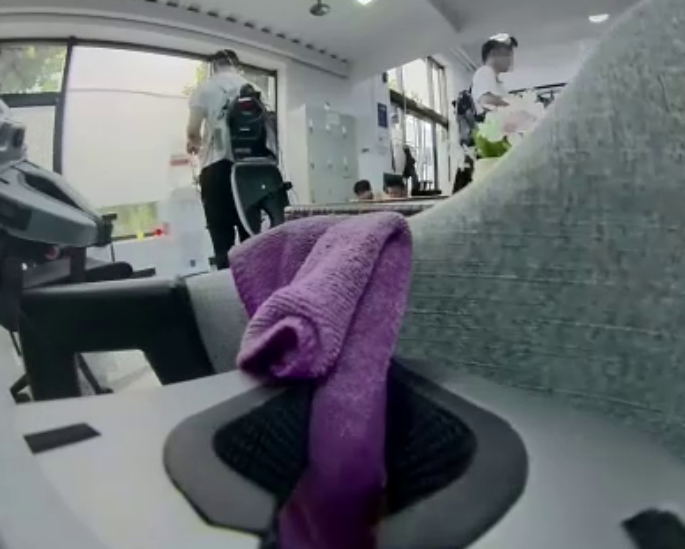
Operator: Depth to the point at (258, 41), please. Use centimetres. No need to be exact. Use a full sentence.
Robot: The camera is separated from the point at (258, 41) by 252 cm.
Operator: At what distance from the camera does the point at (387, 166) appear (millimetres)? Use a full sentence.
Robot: The point at (387, 166) appears at a camera distance of 4790 mm.
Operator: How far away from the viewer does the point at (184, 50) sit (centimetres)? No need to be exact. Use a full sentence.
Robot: The point at (184, 50) lies at roughly 230 cm from the camera.
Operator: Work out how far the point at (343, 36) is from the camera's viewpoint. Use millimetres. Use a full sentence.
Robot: Looking through the camera, the point at (343, 36) is about 2765 mm away.
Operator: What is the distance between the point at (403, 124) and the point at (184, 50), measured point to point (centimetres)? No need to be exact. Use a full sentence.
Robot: The point at (403, 124) and the point at (184, 50) sit about 412 cm from each other.
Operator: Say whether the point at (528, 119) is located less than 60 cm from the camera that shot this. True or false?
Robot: true
